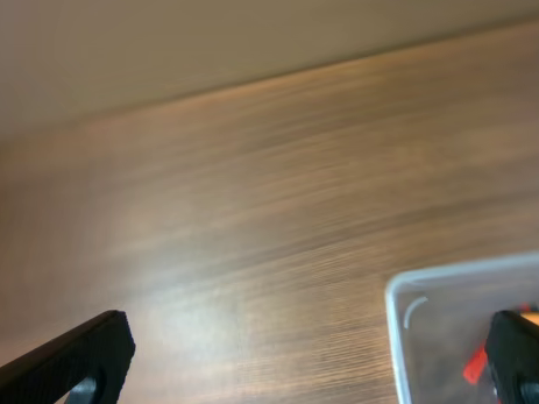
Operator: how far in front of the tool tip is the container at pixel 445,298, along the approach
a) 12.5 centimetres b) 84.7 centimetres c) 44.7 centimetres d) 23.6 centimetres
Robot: d) 23.6 centimetres
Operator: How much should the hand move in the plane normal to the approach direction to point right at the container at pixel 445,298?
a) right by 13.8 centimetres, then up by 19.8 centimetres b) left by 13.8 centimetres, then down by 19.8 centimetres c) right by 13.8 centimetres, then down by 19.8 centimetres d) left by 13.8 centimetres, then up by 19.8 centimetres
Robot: c) right by 13.8 centimetres, then down by 19.8 centimetres
